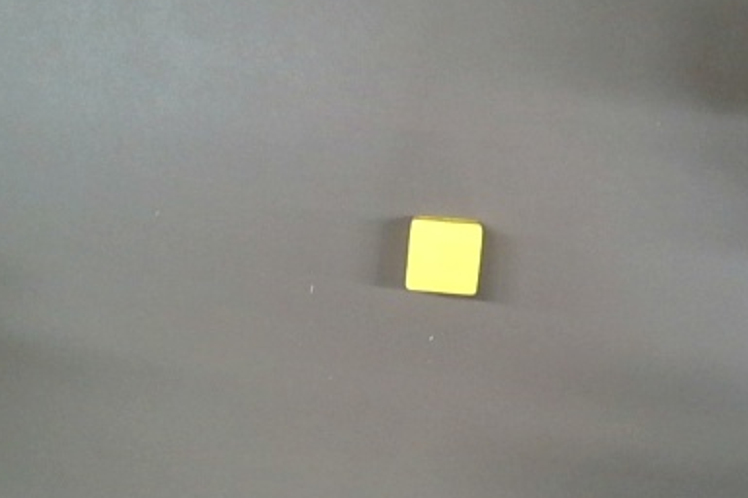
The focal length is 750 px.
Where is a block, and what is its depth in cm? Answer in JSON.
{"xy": [443, 246], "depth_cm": 51.6}
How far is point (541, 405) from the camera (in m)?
0.579
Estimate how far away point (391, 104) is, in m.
0.555
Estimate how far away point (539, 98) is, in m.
0.552
